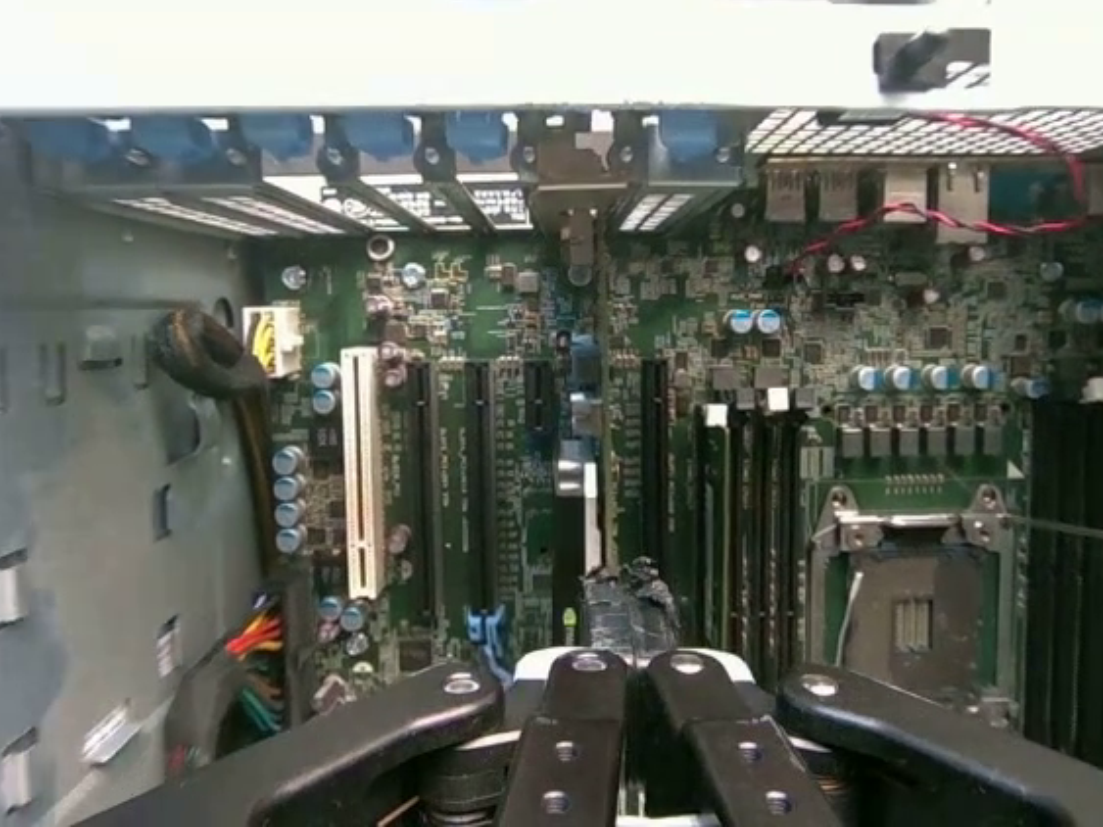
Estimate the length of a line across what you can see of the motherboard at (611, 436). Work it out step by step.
True span ≈ 27.3 cm
Edges: (275, 424), (1030, 452)
Span in the image = √((1030 - 275)² + (452 - 424)²) = 756 px
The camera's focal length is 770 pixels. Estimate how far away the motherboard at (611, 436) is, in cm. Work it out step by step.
Depth = focal length × true span / span in the image = 770 × 27.3 / 756 = 27.8 cm
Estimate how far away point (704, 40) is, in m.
0.121
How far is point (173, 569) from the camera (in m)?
0.220
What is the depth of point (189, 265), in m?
0.230
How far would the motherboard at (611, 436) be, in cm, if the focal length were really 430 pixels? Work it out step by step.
Depth = focal length × true span / span in the image = 430 × 27.3 / 756 = 15.5 cm
